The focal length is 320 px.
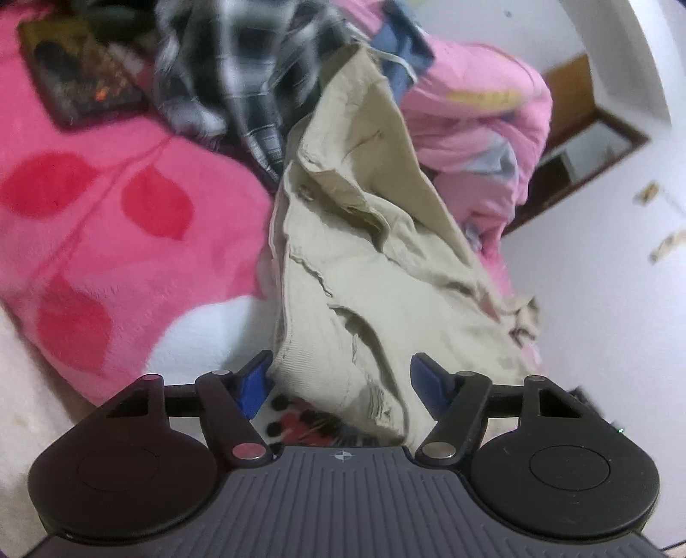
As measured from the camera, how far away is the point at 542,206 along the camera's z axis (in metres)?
2.172

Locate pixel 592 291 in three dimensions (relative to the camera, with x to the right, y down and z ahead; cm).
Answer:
(144.0, 5.2, 146.7)

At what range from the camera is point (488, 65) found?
0.505 meters

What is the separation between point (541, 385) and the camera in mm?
84

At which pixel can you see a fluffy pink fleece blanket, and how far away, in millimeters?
(107, 241), 128 millimeters

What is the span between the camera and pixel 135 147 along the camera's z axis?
0.159 meters

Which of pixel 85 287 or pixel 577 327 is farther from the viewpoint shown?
pixel 577 327

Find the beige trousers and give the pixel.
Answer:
(369, 275)

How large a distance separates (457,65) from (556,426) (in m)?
0.612

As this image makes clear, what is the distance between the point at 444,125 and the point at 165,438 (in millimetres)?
767

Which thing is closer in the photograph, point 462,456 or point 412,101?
point 462,456

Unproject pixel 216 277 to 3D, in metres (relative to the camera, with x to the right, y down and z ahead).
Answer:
(-0.074, -0.003, 0.173)

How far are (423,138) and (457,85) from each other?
19.1 cm

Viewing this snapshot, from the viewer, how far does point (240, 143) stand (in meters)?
0.219

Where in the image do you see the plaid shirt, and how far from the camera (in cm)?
[240,73], 19.9 cm

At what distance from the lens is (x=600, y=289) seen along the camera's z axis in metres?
1.427

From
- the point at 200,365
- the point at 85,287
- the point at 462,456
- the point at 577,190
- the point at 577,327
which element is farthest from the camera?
the point at 577,190

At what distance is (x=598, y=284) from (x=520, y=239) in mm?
782

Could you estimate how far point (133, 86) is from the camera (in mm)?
167

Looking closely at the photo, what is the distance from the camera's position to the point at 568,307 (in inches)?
61.04
